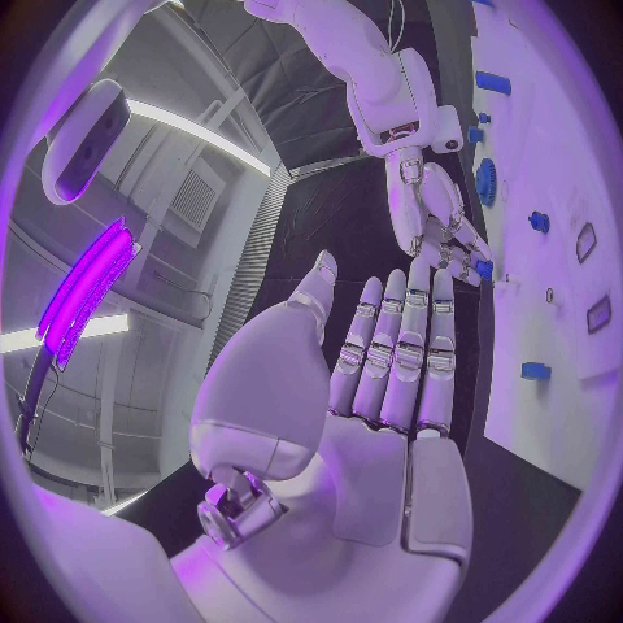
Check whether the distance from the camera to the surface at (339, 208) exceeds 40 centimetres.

Yes.

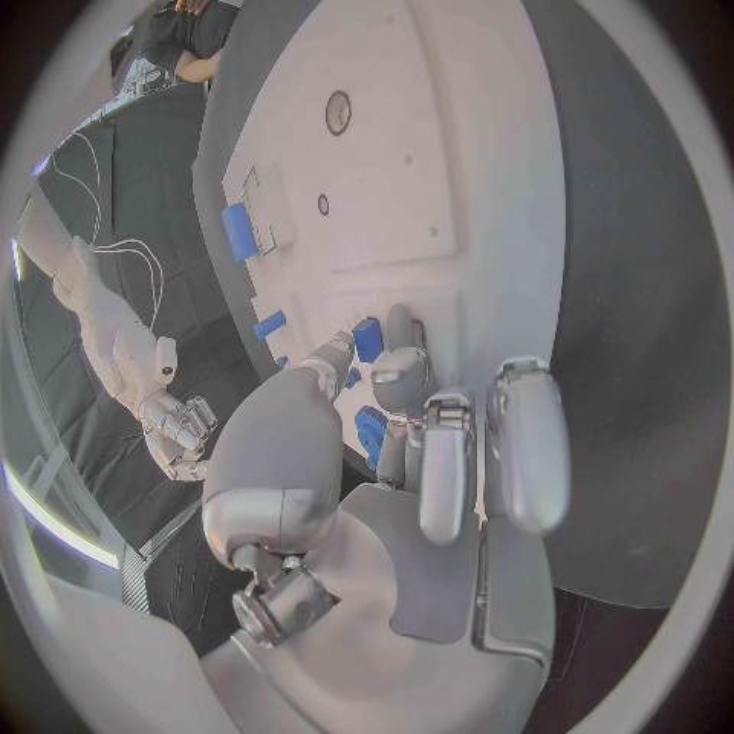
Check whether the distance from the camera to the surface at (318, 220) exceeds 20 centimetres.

No.

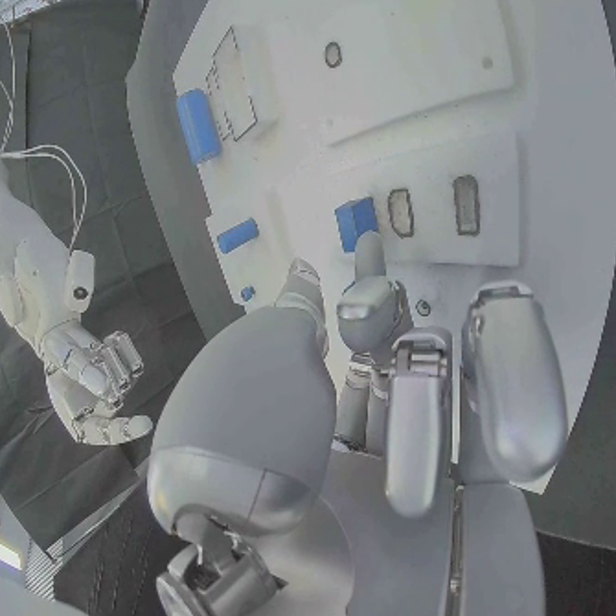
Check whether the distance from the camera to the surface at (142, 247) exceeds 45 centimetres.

Yes.

